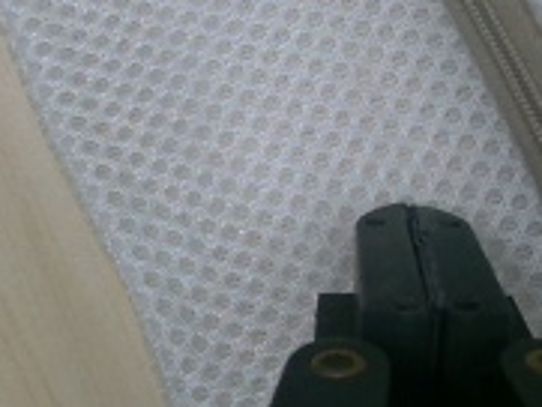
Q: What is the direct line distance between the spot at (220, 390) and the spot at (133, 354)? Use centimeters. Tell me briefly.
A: ~1.9 centimeters
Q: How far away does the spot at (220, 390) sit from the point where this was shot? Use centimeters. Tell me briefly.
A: Its depth is about 11.5 centimeters.
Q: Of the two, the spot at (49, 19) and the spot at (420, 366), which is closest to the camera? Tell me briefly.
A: That would be the spot at (420, 366).
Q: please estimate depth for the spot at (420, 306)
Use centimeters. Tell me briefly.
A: Roughly 6.5 centimeters.
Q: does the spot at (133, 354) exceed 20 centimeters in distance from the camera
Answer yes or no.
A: no
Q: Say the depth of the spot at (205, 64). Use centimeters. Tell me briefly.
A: 11.7 centimeters or so.
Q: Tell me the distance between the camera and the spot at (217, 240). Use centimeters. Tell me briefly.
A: Estimated at 11.9 centimeters.
